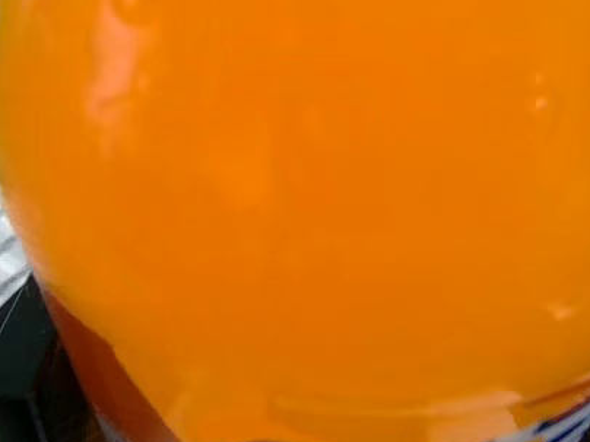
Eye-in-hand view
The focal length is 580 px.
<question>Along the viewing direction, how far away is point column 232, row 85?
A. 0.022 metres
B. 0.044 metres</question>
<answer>B.</answer>
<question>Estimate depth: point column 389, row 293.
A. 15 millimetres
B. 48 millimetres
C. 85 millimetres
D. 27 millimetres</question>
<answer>B.</answer>
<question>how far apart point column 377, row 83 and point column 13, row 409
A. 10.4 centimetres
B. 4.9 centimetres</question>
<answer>B.</answer>
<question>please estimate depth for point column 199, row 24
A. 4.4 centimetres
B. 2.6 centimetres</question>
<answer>A.</answer>
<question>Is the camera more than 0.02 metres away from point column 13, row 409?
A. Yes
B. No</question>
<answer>A.</answer>
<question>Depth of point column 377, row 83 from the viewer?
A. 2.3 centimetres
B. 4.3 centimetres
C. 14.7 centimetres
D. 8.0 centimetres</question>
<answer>B.</answer>
